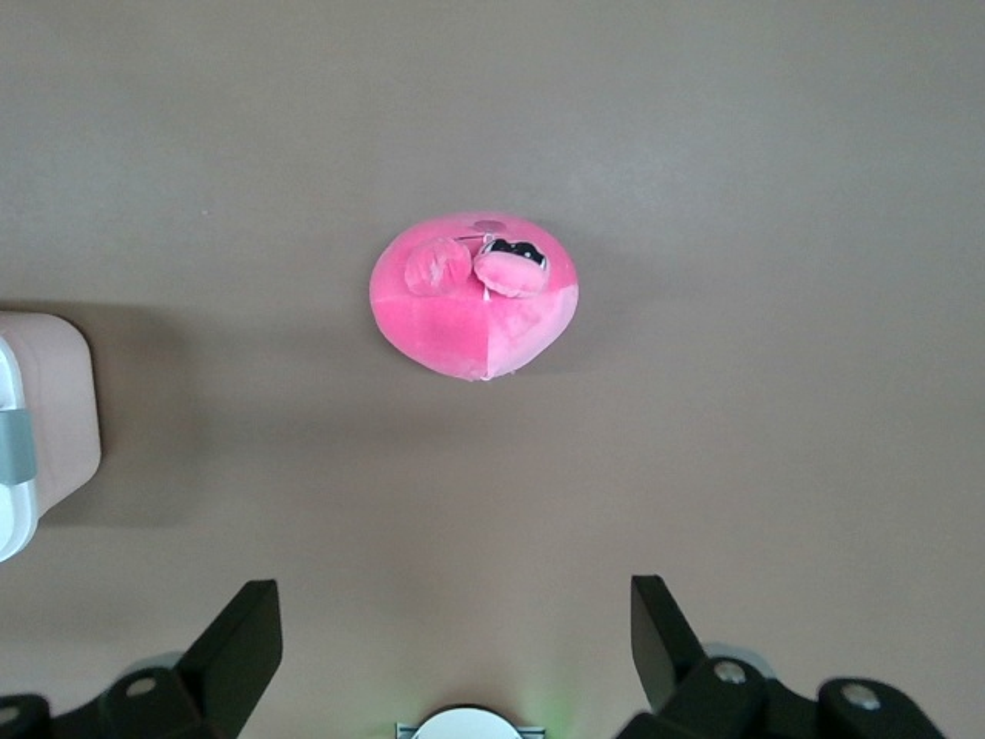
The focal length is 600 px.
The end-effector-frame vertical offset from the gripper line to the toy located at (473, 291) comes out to 9 cm up.
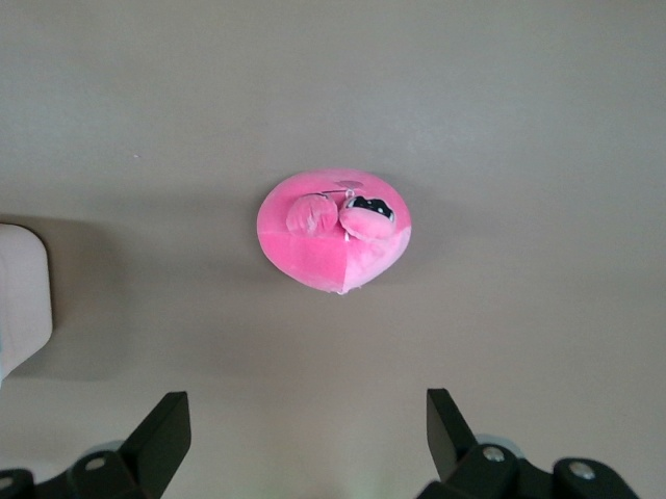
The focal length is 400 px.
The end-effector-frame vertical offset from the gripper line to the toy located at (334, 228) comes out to 5 cm up.
